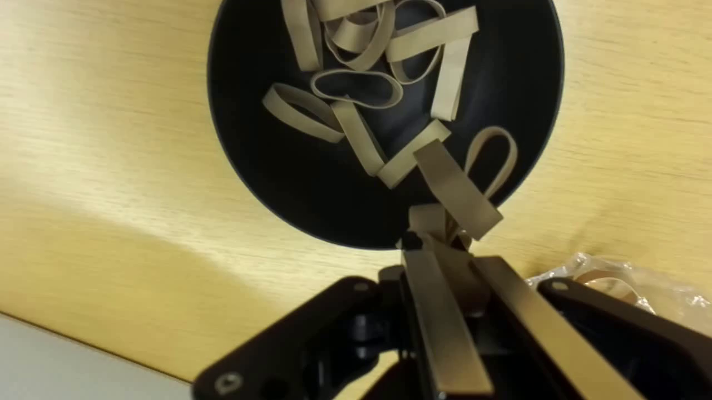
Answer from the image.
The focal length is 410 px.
The scene depth at the bowl near (333, 206) is 26 centimetres.
The scene depth at the spot at (112, 71) is 27 centimetres.
The scene depth at the spot at (68, 365) is 35 centimetres.
The scene depth at the spot at (495, 374) is 9 centimetres.
